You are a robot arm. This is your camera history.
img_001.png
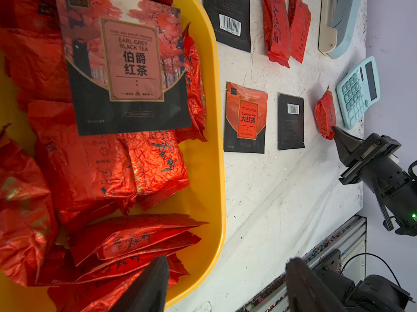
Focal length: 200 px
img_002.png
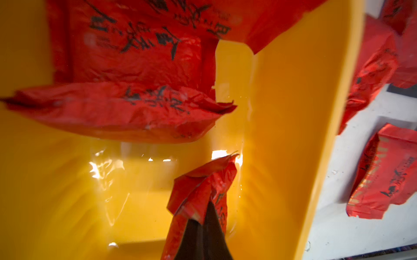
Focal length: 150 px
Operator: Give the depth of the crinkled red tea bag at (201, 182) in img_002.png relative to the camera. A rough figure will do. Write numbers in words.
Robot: eight centimetres
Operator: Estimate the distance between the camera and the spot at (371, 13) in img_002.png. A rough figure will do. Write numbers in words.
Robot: twelve centimetres
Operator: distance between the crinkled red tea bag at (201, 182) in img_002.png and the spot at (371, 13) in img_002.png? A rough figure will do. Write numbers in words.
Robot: nineteen centimetres
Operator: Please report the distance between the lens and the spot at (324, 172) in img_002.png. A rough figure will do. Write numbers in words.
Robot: eight centimetres
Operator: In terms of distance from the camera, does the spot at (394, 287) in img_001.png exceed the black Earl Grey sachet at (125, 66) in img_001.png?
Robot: yep
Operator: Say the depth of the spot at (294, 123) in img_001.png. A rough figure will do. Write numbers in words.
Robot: thirty-five centimetres
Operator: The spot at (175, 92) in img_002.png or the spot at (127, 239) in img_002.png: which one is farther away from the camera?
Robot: the spot at (127, 239) in img_002.png
